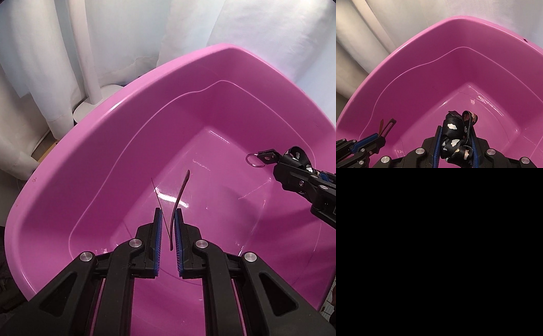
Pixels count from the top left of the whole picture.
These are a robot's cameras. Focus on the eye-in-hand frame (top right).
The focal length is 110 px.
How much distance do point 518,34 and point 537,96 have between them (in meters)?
0.092

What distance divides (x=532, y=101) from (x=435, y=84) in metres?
0.195

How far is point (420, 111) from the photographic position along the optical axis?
27.7 cm

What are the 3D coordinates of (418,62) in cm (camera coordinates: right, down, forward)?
(-3.8, -3.8, 20.2)

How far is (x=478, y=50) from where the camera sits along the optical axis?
7.91 inches

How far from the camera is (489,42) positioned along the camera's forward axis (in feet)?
0.538

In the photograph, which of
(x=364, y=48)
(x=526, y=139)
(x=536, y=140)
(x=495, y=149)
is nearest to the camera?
(x=536, y=140)

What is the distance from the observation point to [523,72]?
0.132 m

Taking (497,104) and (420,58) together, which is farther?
(497,104)

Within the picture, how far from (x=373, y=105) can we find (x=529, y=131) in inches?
11.90

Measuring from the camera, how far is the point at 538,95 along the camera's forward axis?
119 mm

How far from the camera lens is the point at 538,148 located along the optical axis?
91 mm

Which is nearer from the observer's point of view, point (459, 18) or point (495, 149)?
point (459, 18)

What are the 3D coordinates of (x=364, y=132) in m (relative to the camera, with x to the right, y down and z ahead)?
(-0.173, 0.097, 0.199)

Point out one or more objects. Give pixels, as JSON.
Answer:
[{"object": "clip", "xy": [389, 125]}]

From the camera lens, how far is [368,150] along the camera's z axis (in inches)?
4.51

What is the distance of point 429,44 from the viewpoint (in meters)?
0.190

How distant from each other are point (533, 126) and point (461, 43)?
209mm
